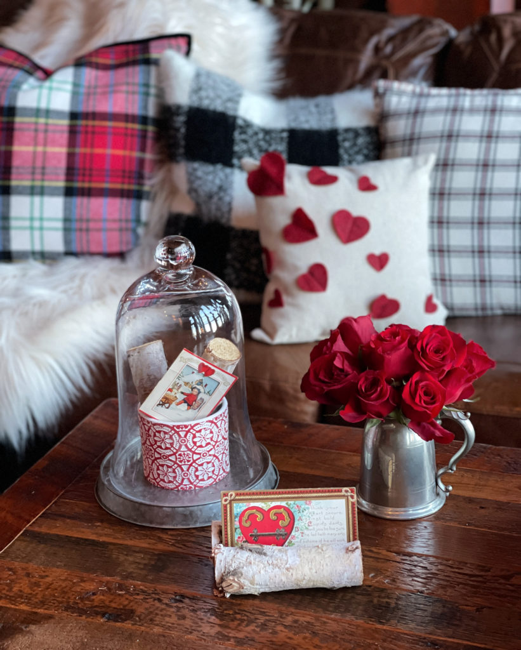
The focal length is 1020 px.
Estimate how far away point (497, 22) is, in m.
2.052
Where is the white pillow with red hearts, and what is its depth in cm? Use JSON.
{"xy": [344, 245], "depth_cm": 175.7}
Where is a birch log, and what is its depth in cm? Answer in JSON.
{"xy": [285, 567], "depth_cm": 113.1}
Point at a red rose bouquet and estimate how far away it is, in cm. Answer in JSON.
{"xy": [393, 374], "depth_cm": 119.0}
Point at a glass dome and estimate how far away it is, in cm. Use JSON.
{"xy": [162, 402], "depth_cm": 124.4}
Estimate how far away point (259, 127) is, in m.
1.960
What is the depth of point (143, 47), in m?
2.023
